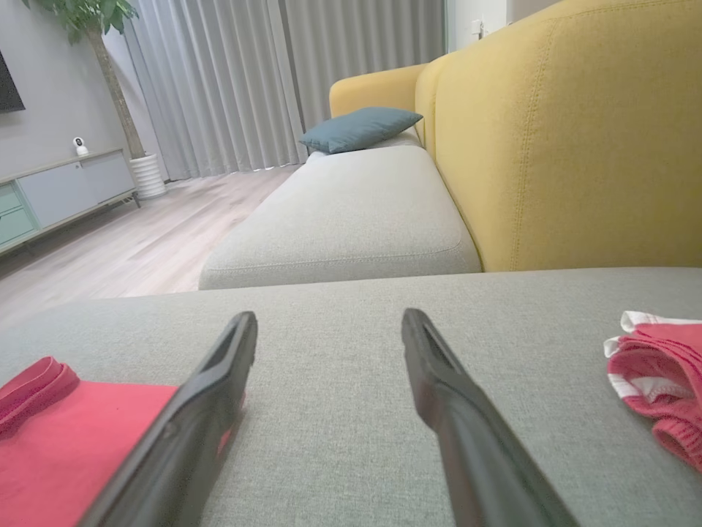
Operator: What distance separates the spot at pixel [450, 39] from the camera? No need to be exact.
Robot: 294 cm.
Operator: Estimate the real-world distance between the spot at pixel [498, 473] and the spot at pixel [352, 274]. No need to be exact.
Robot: 59 cm.
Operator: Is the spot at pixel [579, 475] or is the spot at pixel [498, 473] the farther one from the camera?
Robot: The spot at pixel [579, 475].
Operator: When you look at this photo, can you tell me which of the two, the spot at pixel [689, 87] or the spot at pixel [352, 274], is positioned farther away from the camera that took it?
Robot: The spot at pixel [352, 274].
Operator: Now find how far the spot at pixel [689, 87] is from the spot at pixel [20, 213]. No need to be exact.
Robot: 279 cm.
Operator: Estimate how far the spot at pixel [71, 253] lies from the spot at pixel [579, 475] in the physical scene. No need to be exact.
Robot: 262 cm.
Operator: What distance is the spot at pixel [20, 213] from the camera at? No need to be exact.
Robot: 196 cm.
